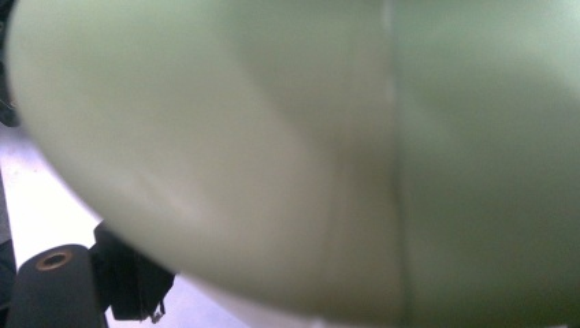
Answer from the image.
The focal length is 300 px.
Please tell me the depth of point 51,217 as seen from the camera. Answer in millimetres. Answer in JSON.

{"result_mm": 211}

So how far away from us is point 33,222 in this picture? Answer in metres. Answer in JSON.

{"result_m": 0.209}

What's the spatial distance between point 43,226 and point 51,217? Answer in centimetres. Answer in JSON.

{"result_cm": 0.7}

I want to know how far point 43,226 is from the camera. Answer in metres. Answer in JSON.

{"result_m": 0.208}

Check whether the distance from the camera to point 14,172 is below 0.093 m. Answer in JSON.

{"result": false}

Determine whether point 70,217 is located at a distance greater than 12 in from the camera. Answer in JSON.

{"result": false}

